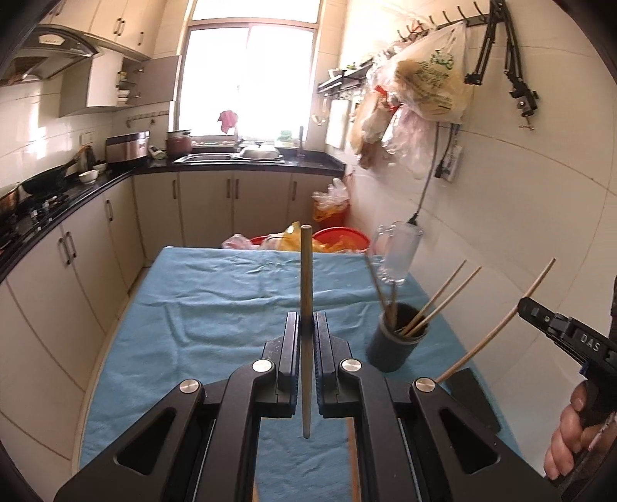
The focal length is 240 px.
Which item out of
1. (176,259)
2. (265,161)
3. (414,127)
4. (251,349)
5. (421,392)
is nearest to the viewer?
(421,392)

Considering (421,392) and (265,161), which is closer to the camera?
(421,392)

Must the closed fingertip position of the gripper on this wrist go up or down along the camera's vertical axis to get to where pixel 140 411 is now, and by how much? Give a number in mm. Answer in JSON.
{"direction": "down", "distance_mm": 186}

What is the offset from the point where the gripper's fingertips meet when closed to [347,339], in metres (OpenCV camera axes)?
(0.077, 0.119, 0.292)

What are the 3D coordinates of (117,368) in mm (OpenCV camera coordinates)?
(-310, 183, 263)

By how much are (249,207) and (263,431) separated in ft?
4.621

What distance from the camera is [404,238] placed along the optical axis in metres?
0.541

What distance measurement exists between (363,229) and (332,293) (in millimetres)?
774

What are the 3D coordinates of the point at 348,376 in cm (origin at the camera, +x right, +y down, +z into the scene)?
(1.5, 4.2, 7.5)

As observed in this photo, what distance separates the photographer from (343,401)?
0.066 metres

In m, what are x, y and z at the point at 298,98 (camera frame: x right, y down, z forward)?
(-0.068, -1.341, 1.684)

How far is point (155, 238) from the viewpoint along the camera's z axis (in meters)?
1.477

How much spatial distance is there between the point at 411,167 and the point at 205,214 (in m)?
1.284

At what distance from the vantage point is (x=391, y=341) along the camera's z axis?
328 mm

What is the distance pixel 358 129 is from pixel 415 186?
481mm

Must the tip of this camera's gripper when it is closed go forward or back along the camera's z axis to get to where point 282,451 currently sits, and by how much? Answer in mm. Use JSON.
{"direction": "forward", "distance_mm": 101}

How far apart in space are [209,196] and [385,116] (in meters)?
1.141

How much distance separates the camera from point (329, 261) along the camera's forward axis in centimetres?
64.8

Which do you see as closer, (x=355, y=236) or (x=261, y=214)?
(x=355, y=236)

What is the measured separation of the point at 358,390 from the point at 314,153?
1994 millimetres

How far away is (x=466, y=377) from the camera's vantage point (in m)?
0.338

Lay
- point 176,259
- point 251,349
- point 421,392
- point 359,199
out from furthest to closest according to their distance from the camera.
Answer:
point 359,199, point 176,259, point 251,349, point 421,392

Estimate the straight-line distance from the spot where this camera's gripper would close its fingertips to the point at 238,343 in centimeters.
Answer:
29.7

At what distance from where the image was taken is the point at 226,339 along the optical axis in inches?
14.95

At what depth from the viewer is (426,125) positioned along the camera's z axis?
24.46 inches

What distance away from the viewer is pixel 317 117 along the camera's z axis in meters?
1.654
